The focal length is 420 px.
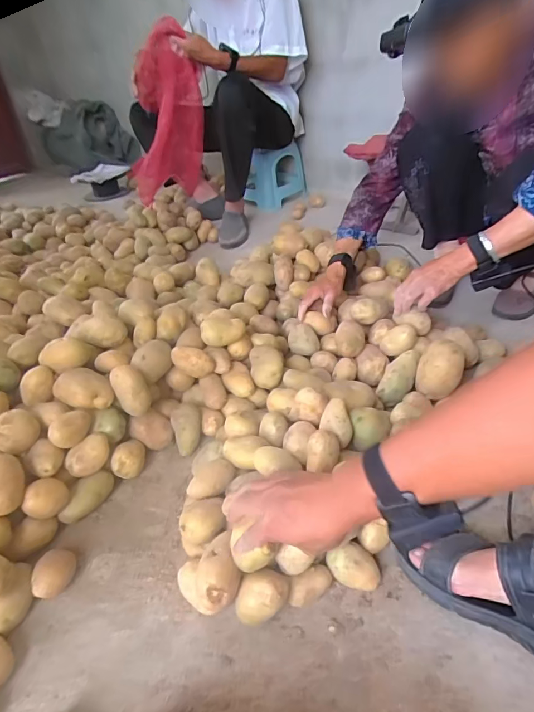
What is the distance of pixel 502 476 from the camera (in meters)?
0.314

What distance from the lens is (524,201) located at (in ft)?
2.364

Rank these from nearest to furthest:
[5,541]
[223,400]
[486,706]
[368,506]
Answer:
1. [368,506]
2. [486,706]
3. [5,541]
4. [223,400]

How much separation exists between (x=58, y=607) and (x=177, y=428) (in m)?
0.307

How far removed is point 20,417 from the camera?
2.116 feet

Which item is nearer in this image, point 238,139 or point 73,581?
point 73,581

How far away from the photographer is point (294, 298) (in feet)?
3.511

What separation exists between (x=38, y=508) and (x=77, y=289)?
1.879 feet

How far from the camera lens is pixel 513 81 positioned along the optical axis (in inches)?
33.36

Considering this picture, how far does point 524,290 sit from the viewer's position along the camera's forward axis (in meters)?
1.004

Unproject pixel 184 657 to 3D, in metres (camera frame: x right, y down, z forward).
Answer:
(-0.101, 0.366, 0.505)

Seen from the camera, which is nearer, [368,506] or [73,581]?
[368,506]

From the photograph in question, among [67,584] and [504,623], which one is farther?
[67,584]

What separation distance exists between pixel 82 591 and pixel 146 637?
12.0 centimetres

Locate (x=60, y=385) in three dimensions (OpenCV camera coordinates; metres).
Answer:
(-0.343, 0.049, 0.691)

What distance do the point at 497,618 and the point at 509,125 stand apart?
86.7cm

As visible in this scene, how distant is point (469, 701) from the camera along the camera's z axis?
44.5 centimetres

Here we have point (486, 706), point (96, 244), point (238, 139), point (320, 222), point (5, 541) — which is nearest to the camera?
point (486, 706)

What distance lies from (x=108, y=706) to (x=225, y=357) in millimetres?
528

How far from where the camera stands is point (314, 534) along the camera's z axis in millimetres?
406

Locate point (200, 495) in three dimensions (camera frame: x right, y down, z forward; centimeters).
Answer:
(-9.6, 20.2, 60.2)

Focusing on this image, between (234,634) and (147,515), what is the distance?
23.0cm

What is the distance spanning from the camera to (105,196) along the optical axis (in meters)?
2.211
